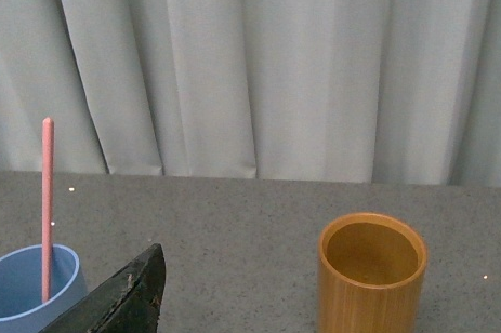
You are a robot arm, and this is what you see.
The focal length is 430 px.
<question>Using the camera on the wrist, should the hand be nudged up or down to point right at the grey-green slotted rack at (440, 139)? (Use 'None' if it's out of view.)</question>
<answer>None</answer>
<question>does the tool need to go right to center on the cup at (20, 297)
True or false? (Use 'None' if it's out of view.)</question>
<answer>False</answer>
